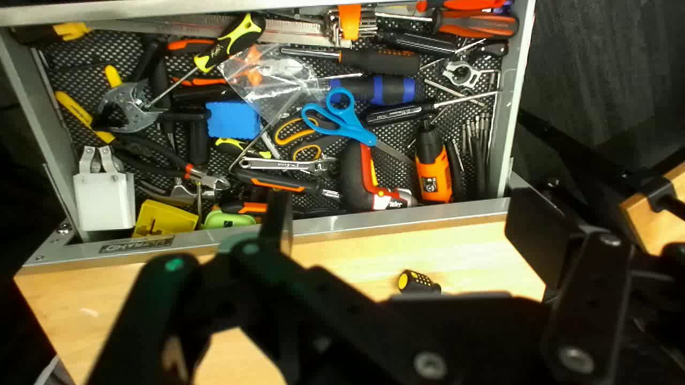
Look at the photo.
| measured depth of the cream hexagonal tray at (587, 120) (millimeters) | Not in view. |
| the screwdriver handle at (418, 282) observed depth (millimeters) | 591 |
